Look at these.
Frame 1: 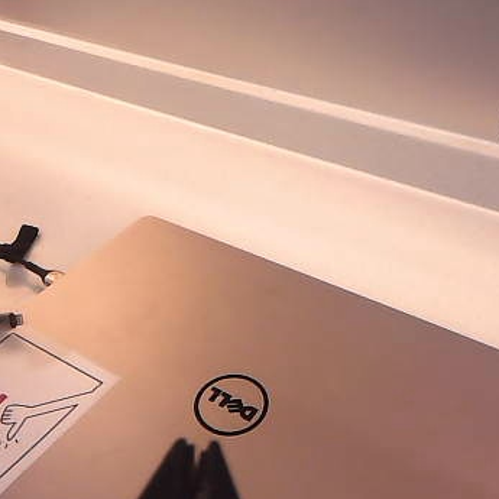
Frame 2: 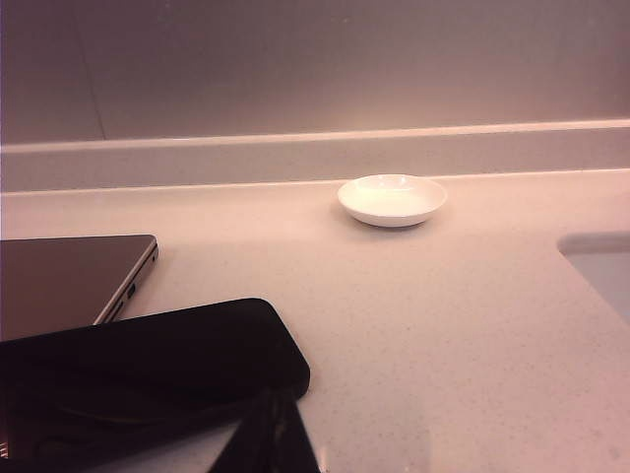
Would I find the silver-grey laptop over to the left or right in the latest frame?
left

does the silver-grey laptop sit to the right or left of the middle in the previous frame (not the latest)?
right

